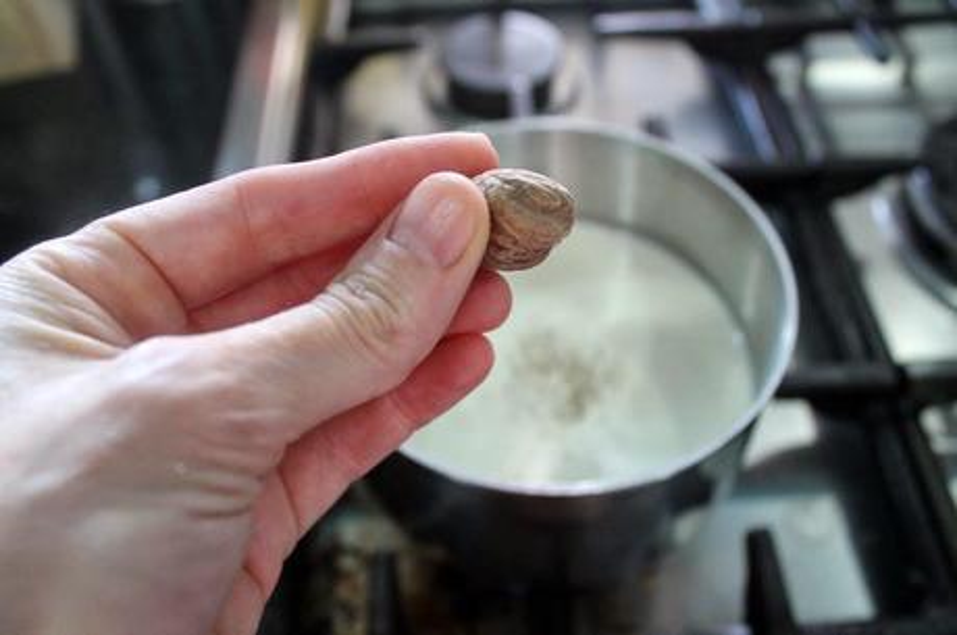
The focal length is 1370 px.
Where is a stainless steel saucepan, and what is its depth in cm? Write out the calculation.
Position in the image: (608, 369)
Edges: (500, 581), (708, 169)
Span in the image = √((708 − 500)² + (581 − 169)²) = 462 px
True span ≈ 19.0 cm
Distance = focal length × true span ÷ span in the image = 1370 × 19.0 ÷ 462 = 56.3 cm
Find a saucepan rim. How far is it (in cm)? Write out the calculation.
Position in the image: (768, 379)
Edges: (598, 492), (702, 159)
Span in the image = √((702 − 598)² + (492 − 159)²) = 349 px
True span ≈ 12.4 cm
Distance = focal length × true span ÷ span in the image = 1370 × 12.4 ÷ 349 = 48.7 cm
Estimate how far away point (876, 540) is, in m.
0.53
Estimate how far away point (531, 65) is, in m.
0.67
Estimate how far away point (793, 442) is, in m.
0.56
